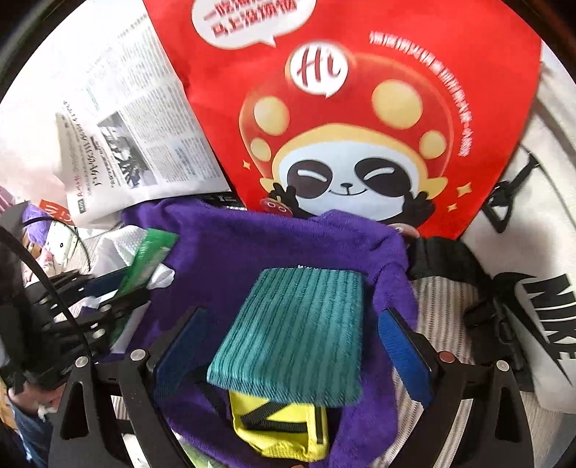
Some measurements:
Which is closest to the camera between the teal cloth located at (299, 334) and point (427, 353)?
point (427, 353)
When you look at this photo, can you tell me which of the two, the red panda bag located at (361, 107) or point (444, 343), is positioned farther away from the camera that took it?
point (444, 343)
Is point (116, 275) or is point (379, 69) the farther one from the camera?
point (116, 275)
